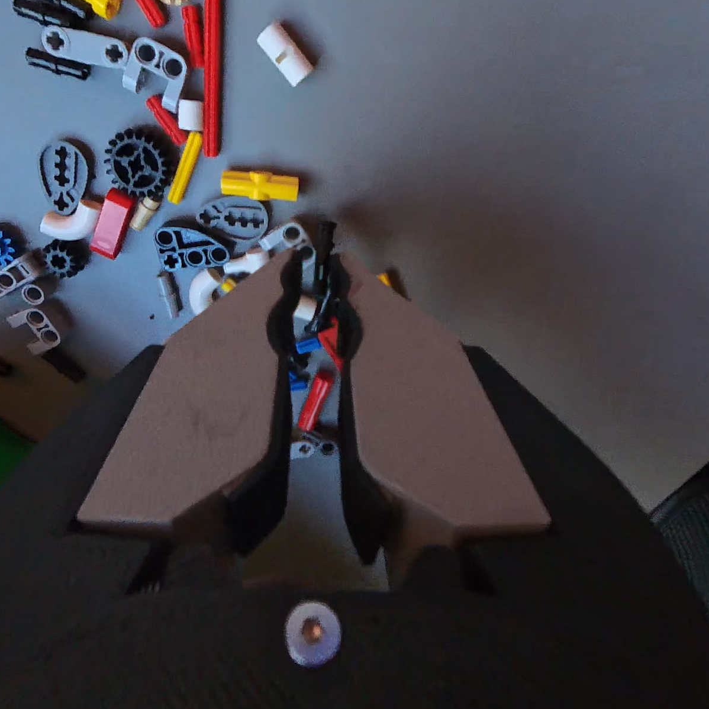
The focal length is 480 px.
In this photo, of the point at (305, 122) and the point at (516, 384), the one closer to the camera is the point at (516, 384).
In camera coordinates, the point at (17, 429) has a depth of nineteen centimetres.
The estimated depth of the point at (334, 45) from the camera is thirteen centimetres.
